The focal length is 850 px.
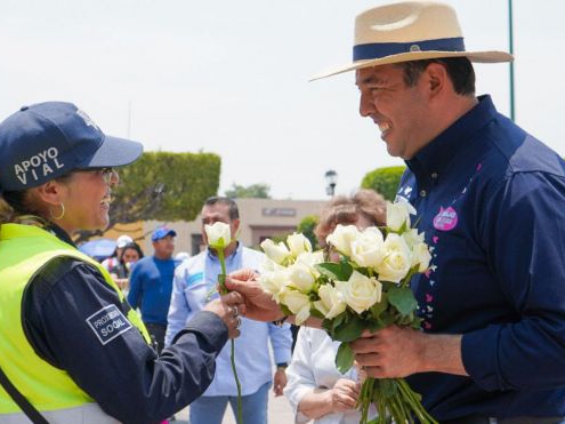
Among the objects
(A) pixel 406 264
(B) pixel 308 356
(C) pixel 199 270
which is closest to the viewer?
(A) pixel 406 264

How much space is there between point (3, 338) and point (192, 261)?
466cm

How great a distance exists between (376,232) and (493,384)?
1.74 ft

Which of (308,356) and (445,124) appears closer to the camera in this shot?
(445,124)

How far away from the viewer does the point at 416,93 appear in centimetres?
277

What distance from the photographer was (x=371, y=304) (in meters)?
2.35

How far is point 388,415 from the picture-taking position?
2.64 meters

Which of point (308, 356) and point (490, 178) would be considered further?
point (308, 356)

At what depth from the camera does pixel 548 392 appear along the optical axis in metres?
2.53

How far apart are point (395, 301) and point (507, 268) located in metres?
0.33

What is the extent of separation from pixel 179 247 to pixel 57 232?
189 ft

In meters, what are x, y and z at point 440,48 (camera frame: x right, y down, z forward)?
(0.51, -0.53, 2.73)

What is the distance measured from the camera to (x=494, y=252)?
2405 millimetres

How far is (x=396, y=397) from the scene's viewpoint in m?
2.55

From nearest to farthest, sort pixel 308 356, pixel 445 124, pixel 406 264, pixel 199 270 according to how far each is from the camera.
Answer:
1. pixel 406 264
2. pixel 445 124
3. pixel 308 356
4. pixel 199 270

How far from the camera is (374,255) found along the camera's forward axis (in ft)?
7.68

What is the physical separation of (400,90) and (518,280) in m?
0.79

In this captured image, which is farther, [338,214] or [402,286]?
[338,214]

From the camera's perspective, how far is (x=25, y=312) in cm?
253

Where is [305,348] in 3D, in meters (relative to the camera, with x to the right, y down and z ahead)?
(0.12, 0.72, 4.49)

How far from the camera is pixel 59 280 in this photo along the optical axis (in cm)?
254

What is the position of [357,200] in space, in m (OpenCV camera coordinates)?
(0.41, -0.06, 4.56)

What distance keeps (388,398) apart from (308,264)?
47 centimetres
